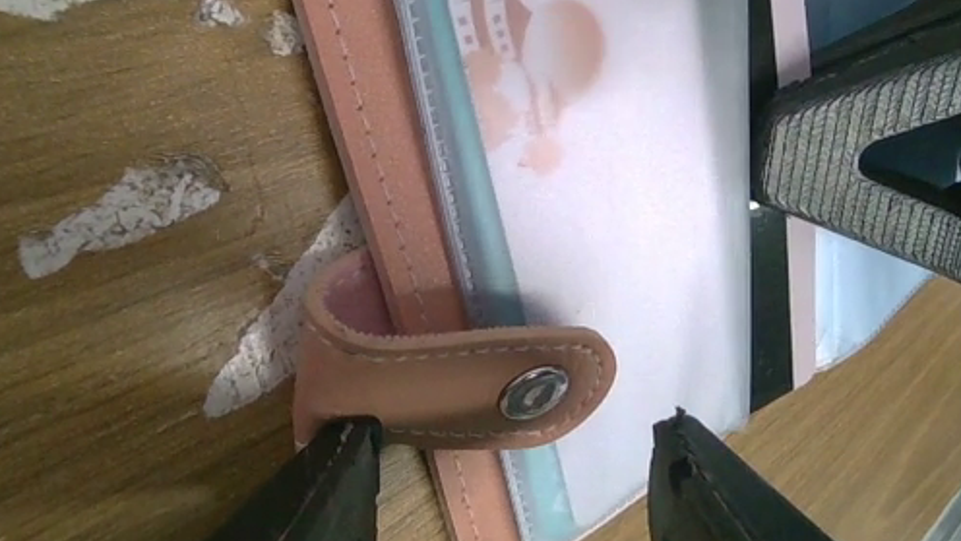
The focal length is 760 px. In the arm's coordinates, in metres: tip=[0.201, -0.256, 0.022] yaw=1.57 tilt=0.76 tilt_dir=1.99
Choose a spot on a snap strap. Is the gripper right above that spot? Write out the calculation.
Snap strap: at (450, 381)
Going straight down, the gripper lands at: (492, 455)
Error right in the image ≈ -0.007 m
Error up in the image ≈ 0.012 m
Image right, in the arm's axes = (cos(yaw), sin(yaw)) = (cos(1.57), sin(1.57)) = (0.001, 1.000)
Image up, in the arm's axes = (-sin(yaw), cos(yaw)) = (-1.000, 0.001)
Move = error right · image right + error up · image up = -0.007 · (0.001, 1.000) + 0.012 · (-1.000, 0.001) = (-0.012, -0.007) m
Goal = tip + move = (0.201, -0.256) + (-0.012, -0.007) = (0.189, -0.263) m
Length of the move = √((-0.012)² + (-0.007)²) = 0.014 m
Lined up (within 0.02 m)? 0.014 < 0.02, so yes
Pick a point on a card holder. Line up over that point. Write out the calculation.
Card holder: at (343, 10)
Going straight down, the gripper lands at: (492, 455)
Error right in the image ≈ -0.015 m
Error up in the image ≈ 0.056 m
Image right, in the arm's axes = (cos(yaw), sin(yaw)) = (cos(1.57), sin(1.57)) = (0.001, 1.000)
Image up, in the arm's axes = (-sin(yaw), cos(yaw)) = (-1.000, 0.001)
Move = error right · image right + error up · image up = -0.015 · (0.001, 1.000) + 0.056 · (-1.000, 0.001) = (-0.056, -0.015) m
Goal = tip + move = (0.201, -0.256) + (-0.056, -0.015) = (0.145, -0.271) m
Length of the move = √((-0.056)² + (-0.015)²) = 0.058 m
Lined up already (within 0.02 m)? 0.058 ≥ 0.02, so no
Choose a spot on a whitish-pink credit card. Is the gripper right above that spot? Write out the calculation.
Whitish-pink credit card: at (636, 227)
Going straight down, the gripper lands at: (492, 455)
Error right in the image ≈ 0.025 m
Error up in the image ≈ 0.027 m
Image right, in the arm's axes = (cos(yaw), sin(yaw)) = (cos(1.57), sin(1.57)) = (0.001, 1.000)
Image up, in the arm's axes = (-sin(yaw), cos(yaw)) = (-1.000, 0.001)
Move = error right · image right + error up · image up = 0.025 · (0.001, 1.000) + 0.027 · (-1.000, 0.001) = (-0.027, 0.025) m
Goal = tip + move = (0.201, -0.256) + (-0.027, 0.025) = (0.174, -0.231) m
Length of the move = √((-0.027)² + 0.025²) = 0.037 m
Lined up (within 0.02 m)? 0.037 ≥ 0.02, so no
